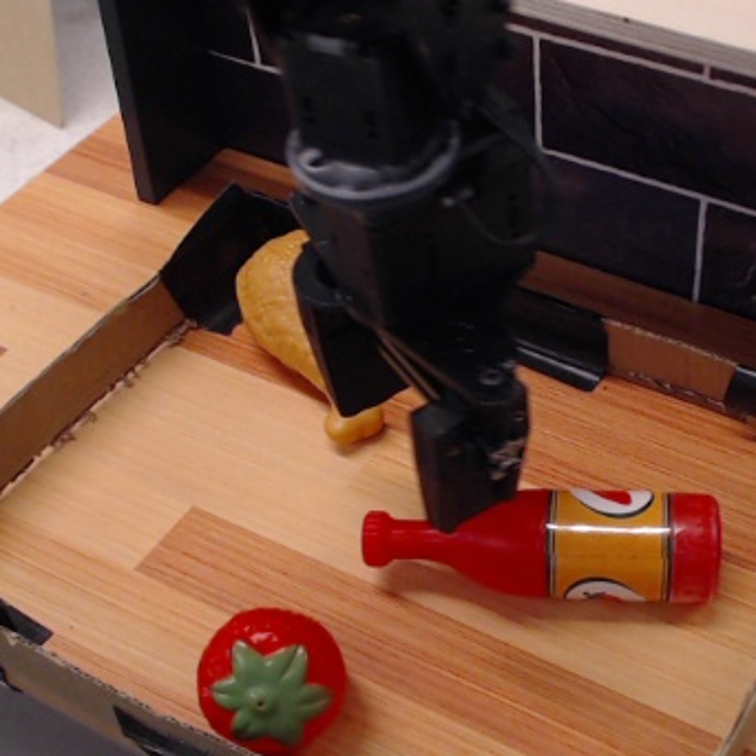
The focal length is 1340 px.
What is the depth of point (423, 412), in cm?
34.2
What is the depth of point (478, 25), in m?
0.299
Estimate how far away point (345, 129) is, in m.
0.300
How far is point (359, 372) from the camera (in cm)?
39.9
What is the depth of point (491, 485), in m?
0.373
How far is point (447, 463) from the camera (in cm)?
34.0
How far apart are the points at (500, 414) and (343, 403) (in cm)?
9.1
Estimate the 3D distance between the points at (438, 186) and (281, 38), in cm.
5.0
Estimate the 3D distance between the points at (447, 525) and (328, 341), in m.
0.064
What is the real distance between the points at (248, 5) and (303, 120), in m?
0.027
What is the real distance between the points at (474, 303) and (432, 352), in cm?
2.0
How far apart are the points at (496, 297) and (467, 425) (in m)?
0.034
